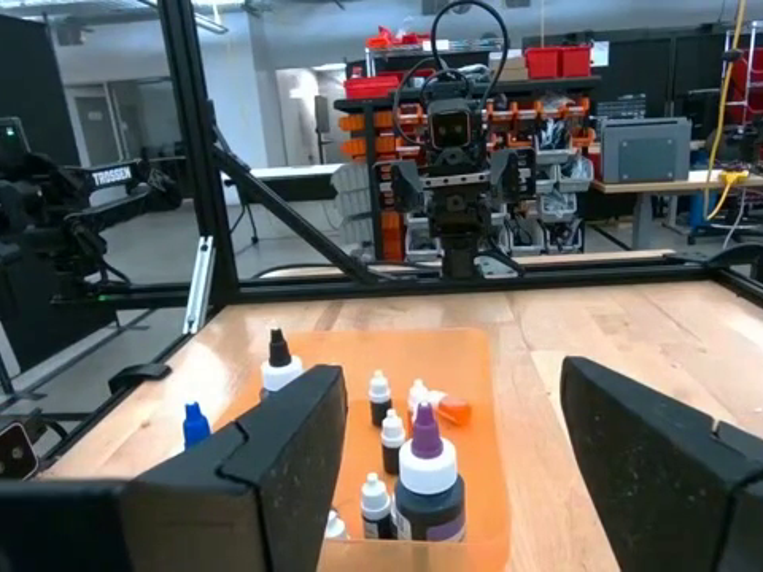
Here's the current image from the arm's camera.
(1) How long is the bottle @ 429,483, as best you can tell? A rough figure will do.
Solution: 6 cm
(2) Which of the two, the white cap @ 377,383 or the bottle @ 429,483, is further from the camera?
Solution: the white cap
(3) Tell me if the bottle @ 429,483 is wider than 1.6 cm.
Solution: yes
